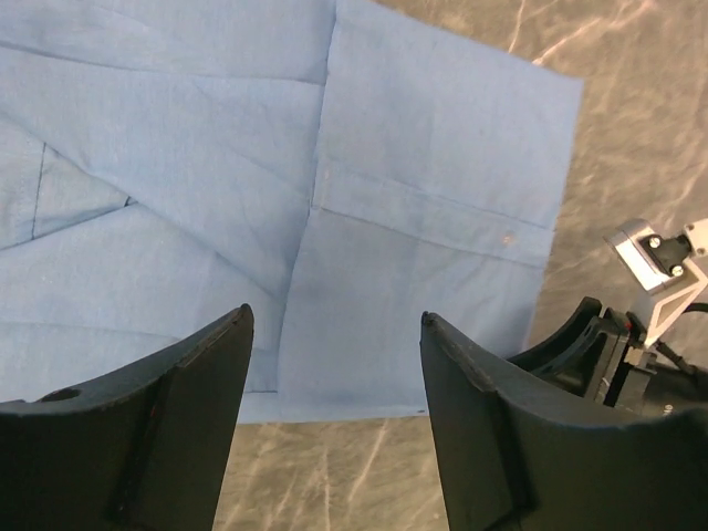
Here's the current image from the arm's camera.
Operator: Tell me whether the spot at pixel <356, 266> is closer to the camera than the spot at pixel <110, 381>. True or false?
Robot: false
Operator: Which has the larger distance to the camera, the spot at pixel <251, 137> or the spot at pixel <621, 472>?
Robot: the spot at pixel <251, 137>
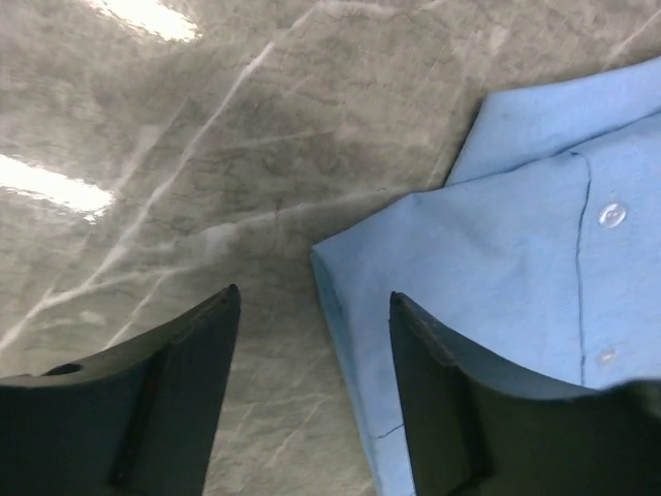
Operator: Tell me whether the spot at pixel <203, 289> is closer to the camera than the spot at pixel <632, 362>. True or false?
Robot: true
Operator: Which has the larger distance to the camera, the spot at pixel <615, 43> or the spot at pixel <41, 261>?
Robot: the spot at pixel <615, 43>
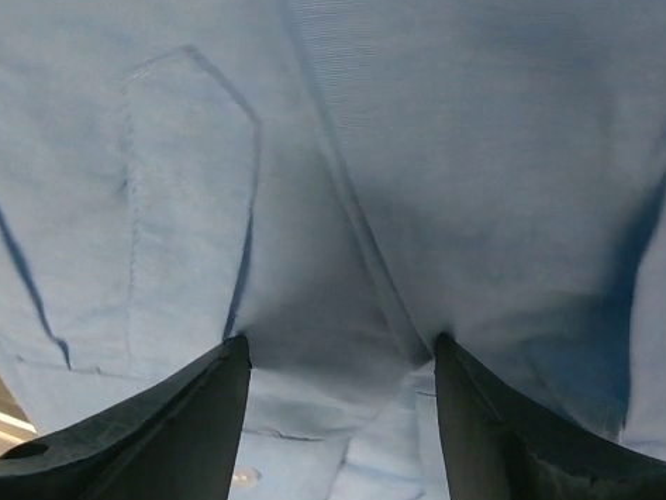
Operator: Tell me whether the spot at pixel <297, 116> is closer to the camera than the spot at pixel <628, 379>. True or false?
Robot: true
Operator: Which has the larger distance to the camera, the spot at pixel <283, 96> or the spot at pixel <521, 424>?
Robot: the spot at pixel <283, 96>
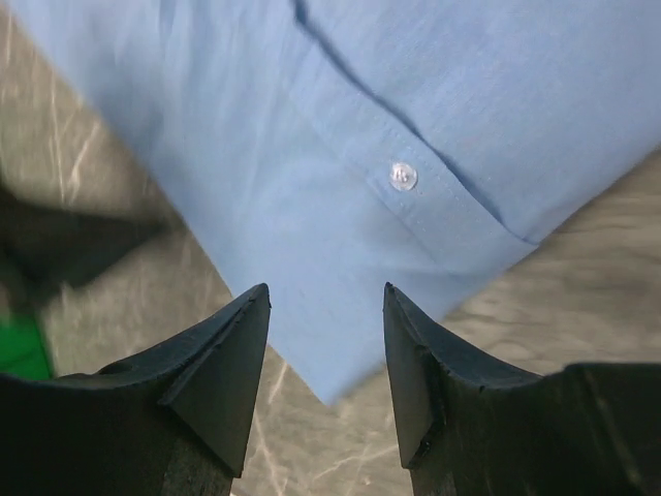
Operator: Tell me whether the spot at pixel <570, 394> is closer to the camera than the spot at pixel <199, 177>. True or false?
Robot: true
Operator: Which has the larger distance to the camera, the spot at pixel <20, 300> or the spot at pixel <244, 385>?
Robot: the spot at pixel <20, 300>
